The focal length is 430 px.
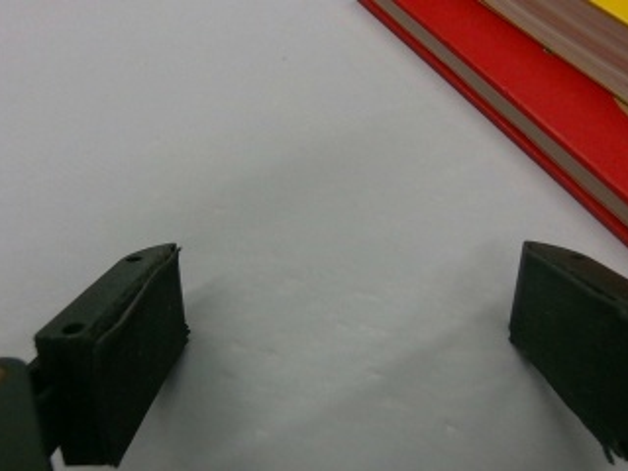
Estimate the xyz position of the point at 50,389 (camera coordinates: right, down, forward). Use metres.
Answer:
(-0.037, 0.022, 0.059)

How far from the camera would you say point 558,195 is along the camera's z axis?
0.402 feet

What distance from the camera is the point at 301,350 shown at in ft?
0.333

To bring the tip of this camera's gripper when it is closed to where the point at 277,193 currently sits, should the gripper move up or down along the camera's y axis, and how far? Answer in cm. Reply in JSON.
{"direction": "up", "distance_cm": 2.0}

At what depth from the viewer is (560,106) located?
12.2 cm

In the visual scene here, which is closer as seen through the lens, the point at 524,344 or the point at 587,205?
the point at 524,344

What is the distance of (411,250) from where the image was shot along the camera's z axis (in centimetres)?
11.4

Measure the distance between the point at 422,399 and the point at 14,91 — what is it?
0.161 m

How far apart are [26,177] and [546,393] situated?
0.498 ft

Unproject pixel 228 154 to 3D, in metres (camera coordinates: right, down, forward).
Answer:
(-0.026, -0.025, 0.131)

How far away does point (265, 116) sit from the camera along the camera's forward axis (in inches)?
5.44

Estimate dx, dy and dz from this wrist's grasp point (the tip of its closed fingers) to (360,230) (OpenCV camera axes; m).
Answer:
(0.003, -0.009, 0.004)

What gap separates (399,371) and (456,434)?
0.017 meters

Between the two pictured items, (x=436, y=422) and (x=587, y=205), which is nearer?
(x=436, y=422)

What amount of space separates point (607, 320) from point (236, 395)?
7.4 centimetres

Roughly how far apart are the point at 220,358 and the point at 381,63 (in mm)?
112

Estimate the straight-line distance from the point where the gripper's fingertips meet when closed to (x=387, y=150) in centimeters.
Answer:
4.0

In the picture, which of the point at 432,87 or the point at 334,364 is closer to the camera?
the point at 334,364

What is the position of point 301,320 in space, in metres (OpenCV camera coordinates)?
(-0.003, 0.021, 0.105)

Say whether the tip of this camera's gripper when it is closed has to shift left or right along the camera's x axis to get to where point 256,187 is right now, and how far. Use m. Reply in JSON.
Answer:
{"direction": "left", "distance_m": 0.027}

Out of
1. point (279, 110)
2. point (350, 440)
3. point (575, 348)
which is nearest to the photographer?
point (575, 348)

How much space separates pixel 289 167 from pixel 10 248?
0.262 ft

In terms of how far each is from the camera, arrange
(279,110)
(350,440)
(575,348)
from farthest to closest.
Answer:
(279,110), (350,440), (575,348)

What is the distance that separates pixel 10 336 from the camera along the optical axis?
0.103 meters

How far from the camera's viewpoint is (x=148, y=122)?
13.8 centimetres

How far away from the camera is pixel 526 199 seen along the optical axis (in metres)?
0.122

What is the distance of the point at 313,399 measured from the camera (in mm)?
96
